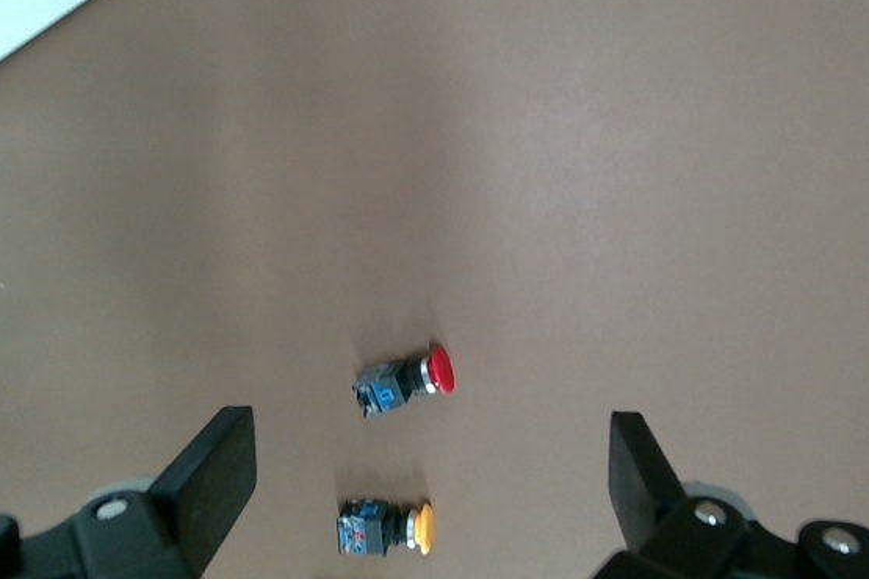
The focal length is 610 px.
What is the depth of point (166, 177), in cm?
51.4
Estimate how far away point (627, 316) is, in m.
0.515
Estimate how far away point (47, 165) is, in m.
0.517
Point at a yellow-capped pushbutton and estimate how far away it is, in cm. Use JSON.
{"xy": [384, 528], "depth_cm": 52.3}
